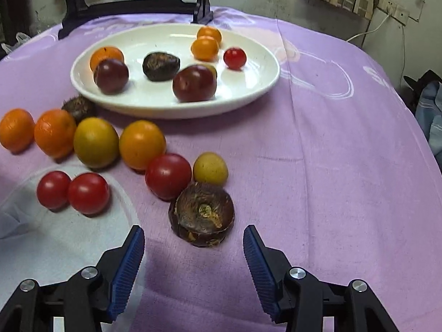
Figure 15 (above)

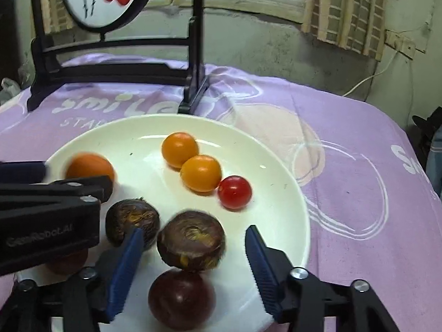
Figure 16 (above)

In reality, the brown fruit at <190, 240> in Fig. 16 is 4.1 cm wide.
